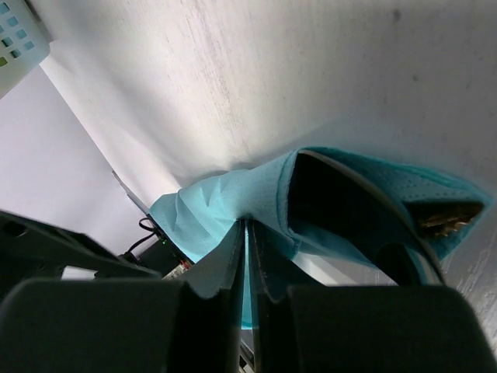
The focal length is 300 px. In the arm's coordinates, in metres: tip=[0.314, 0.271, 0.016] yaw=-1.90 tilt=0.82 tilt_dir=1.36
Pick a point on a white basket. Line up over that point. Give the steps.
White basket: at (25, 47)
Where the gripper would land: (263, 212)
Error right in the picture ≈ -0.274 m
Error up in the picture ≈ -0.014 m, after correcting for the viewing angle (in raw pixels, the point is above the landing spot)
Picture right, in the arm's axes = (cos(yaw), sin(yaw)) = (cos(-1.90), sin(-1.90)) = (-0.323, -0.946)
Picture up, in the arm's axes = (-sin(yaw), cos(yaw)) = (0.946, -0.323)
Move = error right × picture right + error up × picture up = -0.274 × (-0.323, -0.946) + (-0.014) × (0.946, -0.323) = (0.075, 0.264) m
New position = tip + move = (0.314, 0.271) + (0.075, 0.264) = (0.389, 0.535) m
Distance to move = √(0.075² + 0.264²) = 0.274 m
Lined up to begin with (within 0.02 m)? 0.274 ≥ 0.02, so no
